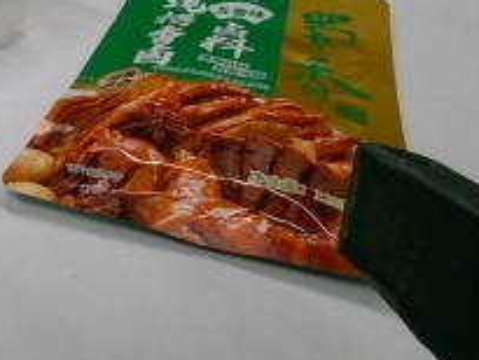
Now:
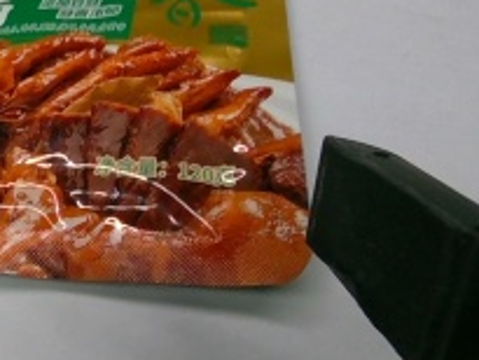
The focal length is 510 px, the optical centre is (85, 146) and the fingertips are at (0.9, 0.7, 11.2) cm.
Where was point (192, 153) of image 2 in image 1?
[324, 185]
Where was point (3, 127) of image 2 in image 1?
[171, 134]
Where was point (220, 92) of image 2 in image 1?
[345, 150]
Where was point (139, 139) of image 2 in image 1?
[283, 165]
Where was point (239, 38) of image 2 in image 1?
[360, 118]
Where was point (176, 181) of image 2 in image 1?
[312, 200]
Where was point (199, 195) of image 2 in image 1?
[330, 214]
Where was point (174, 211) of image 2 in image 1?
[308, 220]
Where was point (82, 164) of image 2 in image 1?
[238, 173]
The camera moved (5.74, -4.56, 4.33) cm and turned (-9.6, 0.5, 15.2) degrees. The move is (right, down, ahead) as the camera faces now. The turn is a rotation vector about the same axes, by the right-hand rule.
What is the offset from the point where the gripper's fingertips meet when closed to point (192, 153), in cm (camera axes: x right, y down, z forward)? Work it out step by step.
Match in image 1: (324, 185)
Lens distortion: small
Corrected for the turn = (324, 185) rotated by (9.6, -0.5, -15.2) degrees = (312, 36)
Parallax in x = 312 - 192 = 120 px
Pixels from centre = 312 - 85 = 227 px
Depth = (focal length * move right - pixels from centre * move ahead) / parallax = (510 * 5.74 - 227 * 4.33) / 120 = (2927.4 - 982.91) / 120 = 1944.49 / 120 = 16.2 cm
Right of the camera = (x - centre x) * depth / focal length = (192 - 85) * 16.2 / 510 = 3.4 cm
Down from the camera = (y - centre y) * depth / focal length = (153 - 146) * 16.2 / 510 = 0.2 cm
From the fingertips = (right, down, depth) - fingertips = (3.4, 0.2, 16.2) - (0.9, 0.7, 11.2) = (2.5, -0.5, 5.0) cm
Between the fingers? no
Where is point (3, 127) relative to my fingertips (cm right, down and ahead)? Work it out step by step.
Match in image 1: (171, 134)
Lens distortion: small
Corrected for the turn = (171, 134) rotated by (9.6, -0.5, -15.2) degrees = (151, 26)
Parallax in x = 151 - 3 = 148 px
Pixels from centre = 151 - 85 = 66 px
Depth = (focal length * move right - pixels from centre * move ahead) / parallax = (510 * 5.74 - 66 * 4.33) / 148 = (2927.4 - 285.78) / 148 = 2641.62 / 148 = 17.8 cm
Right of the camera = (x - centre x) * depth / focal length = (3 - 85) * 17.8 / 510 = -2.9 cm
Down from the camera = (y - centre y) * depth / focal length = (127 - 146) * 17.8 / 510 = -0.7 cm
From the fingertips = (right, down, depth) - fingertips = (-2.9, -0.7, 17.8) - (0.9, 0.7, 11.2) = (-3.8, -1.4, 6.6) cm
Between the fingers? no
